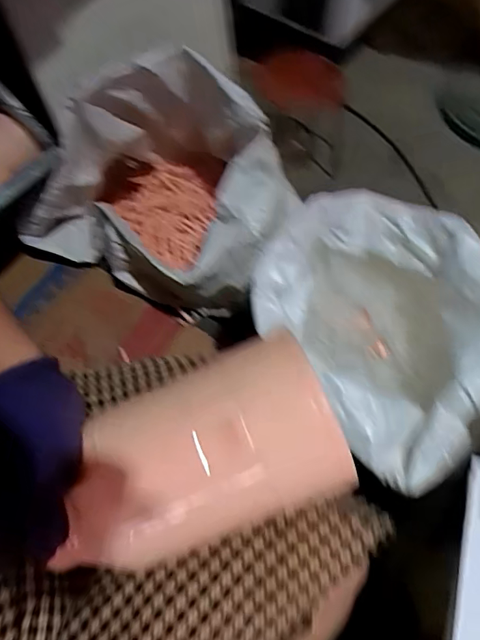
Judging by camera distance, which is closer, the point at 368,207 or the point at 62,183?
the point at 368,207

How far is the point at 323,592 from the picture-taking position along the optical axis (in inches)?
15.95

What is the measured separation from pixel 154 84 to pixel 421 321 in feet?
2.008

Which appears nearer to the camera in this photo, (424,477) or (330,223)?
(424,477)

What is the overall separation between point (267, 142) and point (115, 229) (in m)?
0.317

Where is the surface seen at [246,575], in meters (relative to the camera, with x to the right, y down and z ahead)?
(0.005, 0.202, 0.402)

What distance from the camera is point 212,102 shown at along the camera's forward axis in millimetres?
900

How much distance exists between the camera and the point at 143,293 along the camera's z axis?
1.042m

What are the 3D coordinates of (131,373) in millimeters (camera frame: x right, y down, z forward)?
(-110, 54, 516)

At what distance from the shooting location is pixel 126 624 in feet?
1.288

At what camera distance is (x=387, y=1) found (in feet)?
4.906

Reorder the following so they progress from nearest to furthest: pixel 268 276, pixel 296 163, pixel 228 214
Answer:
pixel 268 276
pixel 228 214
pixel 296 163

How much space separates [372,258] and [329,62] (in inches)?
34.02

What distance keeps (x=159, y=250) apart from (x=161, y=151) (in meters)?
0.242

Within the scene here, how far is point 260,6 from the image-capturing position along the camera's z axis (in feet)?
4.935

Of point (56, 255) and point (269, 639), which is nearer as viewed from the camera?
point (269, 639)

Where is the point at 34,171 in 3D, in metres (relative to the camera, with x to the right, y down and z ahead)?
(-0.364, -0.264, 0.905)

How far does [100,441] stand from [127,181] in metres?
0.861

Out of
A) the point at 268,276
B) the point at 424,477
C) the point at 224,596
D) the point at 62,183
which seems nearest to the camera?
the point at 224,596

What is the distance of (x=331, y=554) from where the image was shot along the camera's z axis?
413 mm

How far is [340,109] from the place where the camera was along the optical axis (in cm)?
152.2

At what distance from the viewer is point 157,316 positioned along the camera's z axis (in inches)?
41.62

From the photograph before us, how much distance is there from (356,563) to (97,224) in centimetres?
81.6
